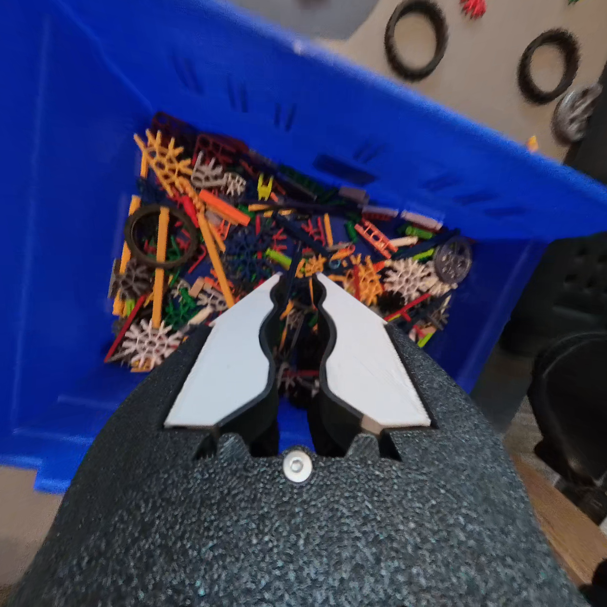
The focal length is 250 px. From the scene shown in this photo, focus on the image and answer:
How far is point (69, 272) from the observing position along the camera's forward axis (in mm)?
141

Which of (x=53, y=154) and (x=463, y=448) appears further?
(x=53, y=154)

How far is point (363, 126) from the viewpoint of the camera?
0.384ft

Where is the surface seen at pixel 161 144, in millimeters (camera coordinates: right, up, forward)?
(-92, 103, 164)

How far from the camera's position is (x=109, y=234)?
0.16 metres

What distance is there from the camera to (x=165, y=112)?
0.528ft

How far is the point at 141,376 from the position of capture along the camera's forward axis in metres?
0.20

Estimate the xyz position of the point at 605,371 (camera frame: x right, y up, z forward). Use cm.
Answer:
(21.8, -4.9, 18.4)

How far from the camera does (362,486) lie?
48 millimetres

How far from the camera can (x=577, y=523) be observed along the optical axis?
1.296ft

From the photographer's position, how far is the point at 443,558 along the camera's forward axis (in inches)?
1.57

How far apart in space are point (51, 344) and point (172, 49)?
0.522 feet

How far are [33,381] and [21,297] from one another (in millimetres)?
51

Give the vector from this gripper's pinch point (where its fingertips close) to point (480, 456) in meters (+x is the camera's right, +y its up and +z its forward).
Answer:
(0.039, -0.049, -0.095)

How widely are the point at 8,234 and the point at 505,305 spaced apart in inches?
11.20

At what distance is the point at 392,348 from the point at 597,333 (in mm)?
196

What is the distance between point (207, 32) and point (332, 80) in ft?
0.16

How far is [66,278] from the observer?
0.14 metres

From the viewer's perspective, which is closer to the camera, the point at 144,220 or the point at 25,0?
the point at 25,0

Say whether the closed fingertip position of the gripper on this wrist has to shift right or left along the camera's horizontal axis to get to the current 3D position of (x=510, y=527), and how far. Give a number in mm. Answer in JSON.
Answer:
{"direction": "right", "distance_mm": 37}

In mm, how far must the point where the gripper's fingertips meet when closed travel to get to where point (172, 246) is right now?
104

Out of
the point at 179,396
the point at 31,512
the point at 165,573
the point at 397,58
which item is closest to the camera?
the point at 165,573

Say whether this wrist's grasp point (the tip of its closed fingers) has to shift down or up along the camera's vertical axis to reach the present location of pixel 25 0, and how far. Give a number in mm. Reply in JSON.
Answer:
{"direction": "up", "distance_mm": 89}

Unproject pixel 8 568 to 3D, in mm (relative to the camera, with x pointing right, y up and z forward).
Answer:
(-287, -258, 248)

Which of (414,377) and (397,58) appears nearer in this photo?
(414,377)

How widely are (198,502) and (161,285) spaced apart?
0.17m

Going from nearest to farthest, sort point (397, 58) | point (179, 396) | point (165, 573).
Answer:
point (165, 573) → point (179, 396) → point (397, 58)
